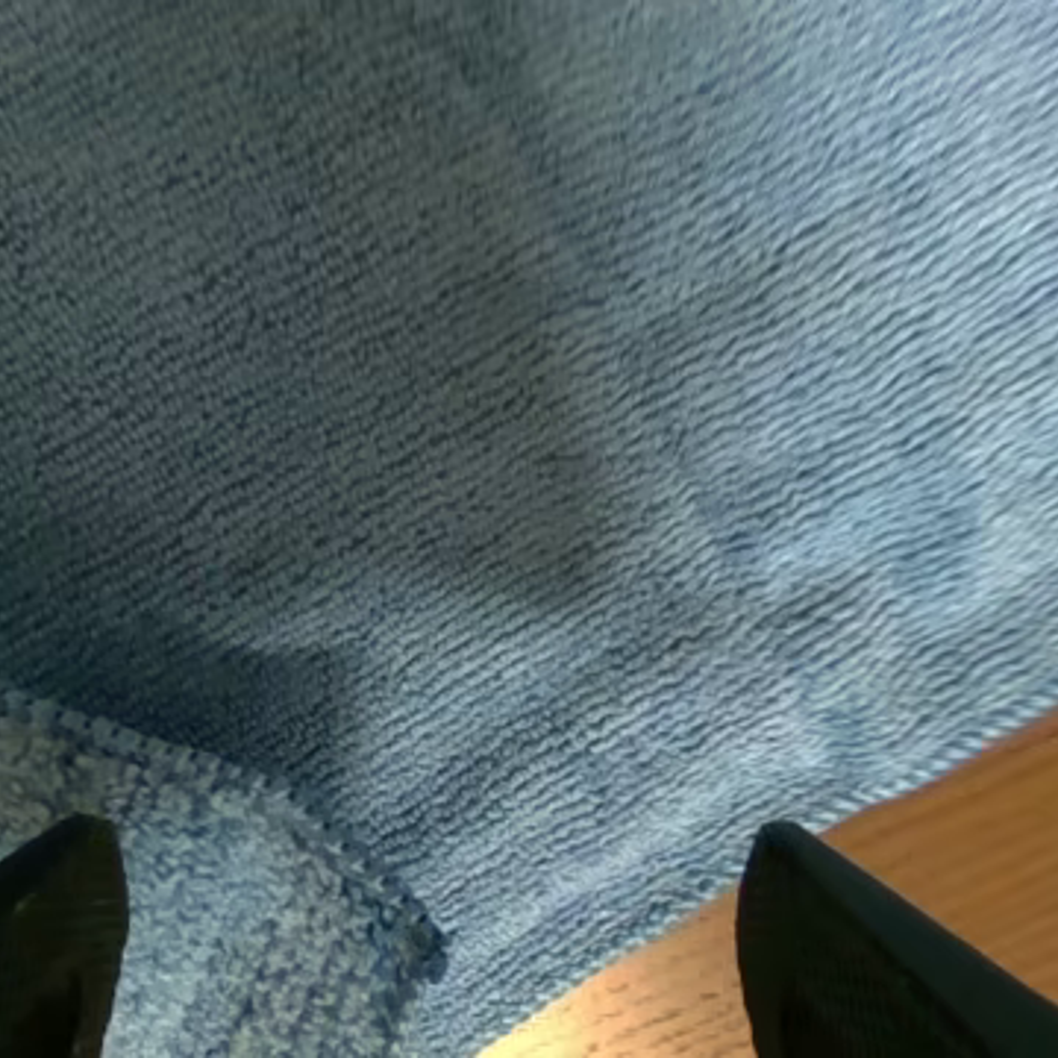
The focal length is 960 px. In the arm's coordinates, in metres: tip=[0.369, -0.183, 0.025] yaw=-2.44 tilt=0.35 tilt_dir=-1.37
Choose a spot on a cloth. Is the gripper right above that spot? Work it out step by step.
Cloth: at (551, 412)
Going straight down, the gripper lands at: (378, 757)
Offset right in the image ≈ 0.022 m
Offset up in the image ≈ 0.044 m
Image right, in the arm's axes = (cos(yaw), sin(yaw)) = (cos(-2.44), sin(-2.44)) = (-0.764, -0.645)
Image up, in the arm's axes = (-sin(yaw), cos(yaw)) = (0.645, -0.764)
Move = offset right × image right + offset up × image up = 0.022 × (-0.764, -0.645) + 0.044 × (0.645, -0.764) = (0.012, -0.048) m
New position = tip + move = (0.369, -0.183) + (0.012, -0.048) = (0.381, -0.231) m
Distance to move = √(0.012² + (-0.048)²) = 0.049 m
Lined up (within 0.02 m)? 0.049 ≥ 0.02, so no
